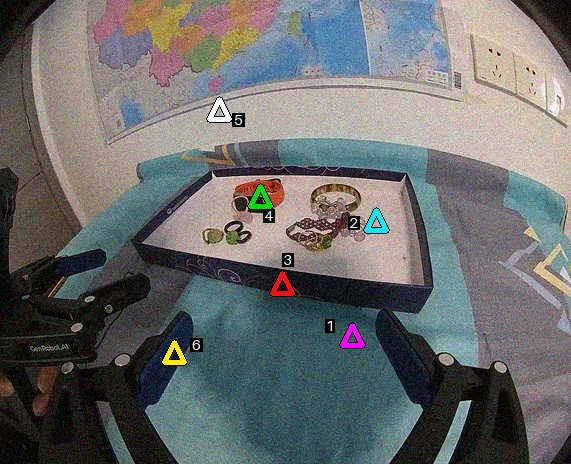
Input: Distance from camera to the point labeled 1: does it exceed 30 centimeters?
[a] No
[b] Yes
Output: a
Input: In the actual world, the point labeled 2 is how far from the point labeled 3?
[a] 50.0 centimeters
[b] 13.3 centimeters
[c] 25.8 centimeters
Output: b
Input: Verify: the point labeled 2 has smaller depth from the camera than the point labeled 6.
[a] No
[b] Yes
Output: a
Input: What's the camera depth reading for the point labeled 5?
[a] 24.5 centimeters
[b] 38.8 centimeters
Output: b
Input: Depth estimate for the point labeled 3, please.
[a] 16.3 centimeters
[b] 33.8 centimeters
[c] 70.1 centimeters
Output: a
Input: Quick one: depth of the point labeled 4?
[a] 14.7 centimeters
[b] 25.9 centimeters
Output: b
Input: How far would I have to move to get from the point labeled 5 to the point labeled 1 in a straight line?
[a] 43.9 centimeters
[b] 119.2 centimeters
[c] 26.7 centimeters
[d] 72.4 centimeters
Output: a
